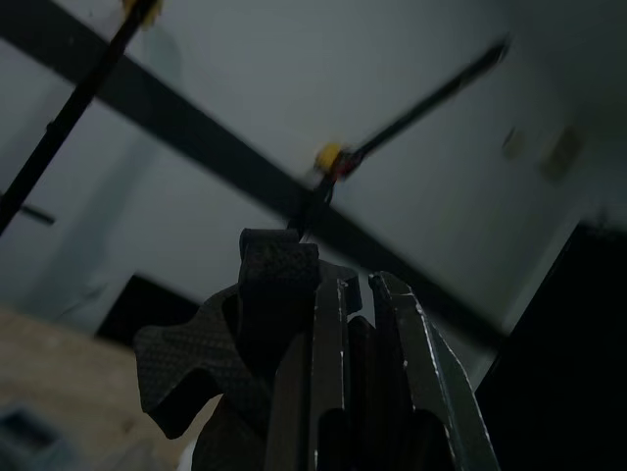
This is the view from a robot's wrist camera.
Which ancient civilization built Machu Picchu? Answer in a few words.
The Inca civilization
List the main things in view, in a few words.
Gripper jaws, dark textured piece, pale wall, dark stripe, dark rods
Next, the distance between the dark textured foam at [220, 343] and the spot at [286, 402]. (in cm) Answer in a sentence.
It's about 4.3 cm.
Work out how far the dark textured foam at [220, 343] is from the camera's viewpoint. (in cm) Tell me briefly.
10.6 cm, roughly.
How far into the scene is the spot at [373, 357], counting from the camera (cm)? Answer in a sentence.
I'd estimate 8.2 cm.
quick q: the spot at [286, 402] under 2.8 cm from the cam? Return a boolean.
False
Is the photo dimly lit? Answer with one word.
Yes
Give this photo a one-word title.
Gripper
